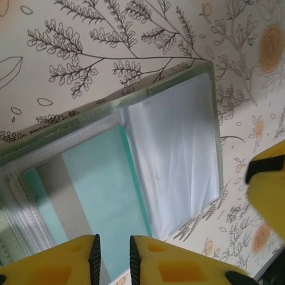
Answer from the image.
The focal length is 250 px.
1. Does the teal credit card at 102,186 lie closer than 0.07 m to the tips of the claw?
Yes.
